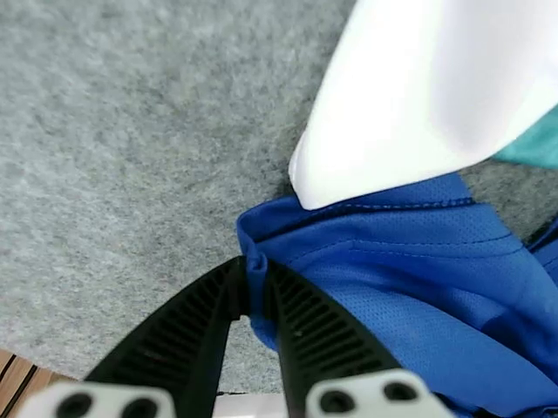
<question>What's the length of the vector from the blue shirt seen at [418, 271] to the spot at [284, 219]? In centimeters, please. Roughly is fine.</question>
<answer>5cm</answer>
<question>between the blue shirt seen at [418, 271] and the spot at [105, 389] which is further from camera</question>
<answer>The blue shirt seen at [418, 271], I'd say.</answer>
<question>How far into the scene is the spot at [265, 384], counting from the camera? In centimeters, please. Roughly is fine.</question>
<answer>About 22cm.</answer>
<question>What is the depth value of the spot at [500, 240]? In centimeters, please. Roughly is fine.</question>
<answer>14cm, roughly.</answer>
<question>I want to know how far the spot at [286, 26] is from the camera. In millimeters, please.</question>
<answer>Its depth is about 107mm.</answer>
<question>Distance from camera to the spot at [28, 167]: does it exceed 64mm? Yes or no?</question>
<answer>yes</answer>
